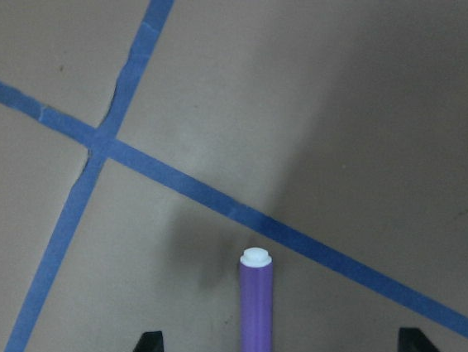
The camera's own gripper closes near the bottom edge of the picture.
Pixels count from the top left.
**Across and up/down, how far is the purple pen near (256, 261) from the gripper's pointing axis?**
0.9 cm left, 2.5 cm up

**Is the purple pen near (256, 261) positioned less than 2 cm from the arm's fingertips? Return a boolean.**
false

